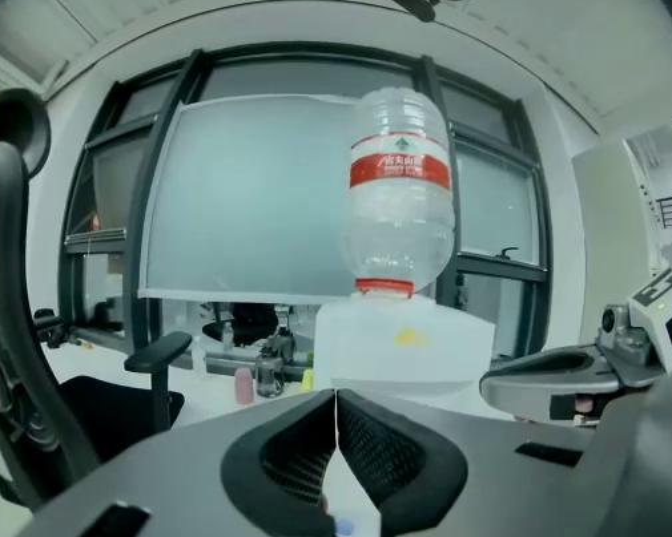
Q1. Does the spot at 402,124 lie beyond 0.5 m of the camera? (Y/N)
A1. N

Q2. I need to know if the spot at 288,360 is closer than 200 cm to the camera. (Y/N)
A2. Y

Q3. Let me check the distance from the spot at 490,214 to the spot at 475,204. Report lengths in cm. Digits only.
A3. 12

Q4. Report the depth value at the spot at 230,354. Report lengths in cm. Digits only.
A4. 97

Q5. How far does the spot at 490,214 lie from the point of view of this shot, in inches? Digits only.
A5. 40

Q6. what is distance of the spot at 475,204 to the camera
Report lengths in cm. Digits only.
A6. 102

